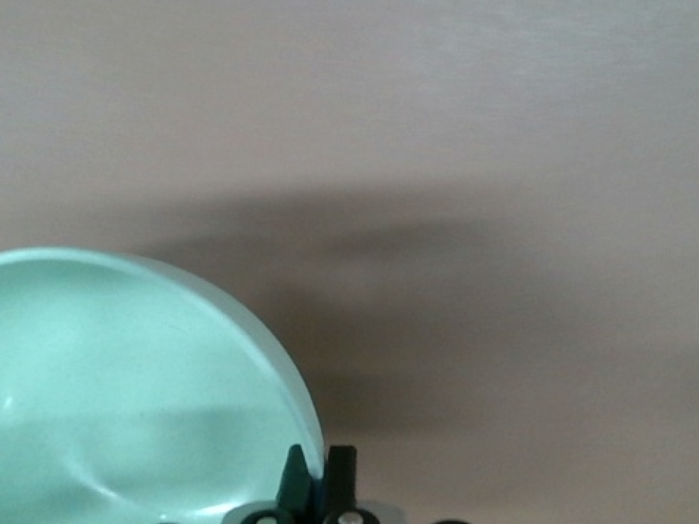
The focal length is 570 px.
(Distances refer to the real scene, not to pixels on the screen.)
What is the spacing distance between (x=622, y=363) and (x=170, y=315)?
186 millimetres

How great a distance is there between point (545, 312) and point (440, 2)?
0.133 m

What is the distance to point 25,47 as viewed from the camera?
244 millimetres

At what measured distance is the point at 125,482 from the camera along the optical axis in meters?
0.202

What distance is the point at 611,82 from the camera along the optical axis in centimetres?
21.6

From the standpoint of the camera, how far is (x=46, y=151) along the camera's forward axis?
0.254 meters

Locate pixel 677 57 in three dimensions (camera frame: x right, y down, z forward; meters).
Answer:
(0.124, -0.077, 0.211)

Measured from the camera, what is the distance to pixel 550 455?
0.255m

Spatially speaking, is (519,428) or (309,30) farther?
(519,428)

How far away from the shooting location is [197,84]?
0.238m

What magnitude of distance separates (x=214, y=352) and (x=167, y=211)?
0.092 meters

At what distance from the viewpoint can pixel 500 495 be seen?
263mm

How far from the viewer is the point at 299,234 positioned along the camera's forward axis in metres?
0.247

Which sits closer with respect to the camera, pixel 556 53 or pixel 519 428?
pixel 556 53

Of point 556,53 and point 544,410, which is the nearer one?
point 556,53

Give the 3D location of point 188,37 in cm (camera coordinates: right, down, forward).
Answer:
(-6.6, -9.2, 23.4)

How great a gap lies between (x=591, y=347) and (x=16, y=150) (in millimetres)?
268

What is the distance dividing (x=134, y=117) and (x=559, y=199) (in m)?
0.182

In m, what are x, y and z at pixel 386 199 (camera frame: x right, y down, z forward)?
(0.015, -0.026, 0.238)

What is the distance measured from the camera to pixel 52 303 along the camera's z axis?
17.8 centimetres

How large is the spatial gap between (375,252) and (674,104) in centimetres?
13.0
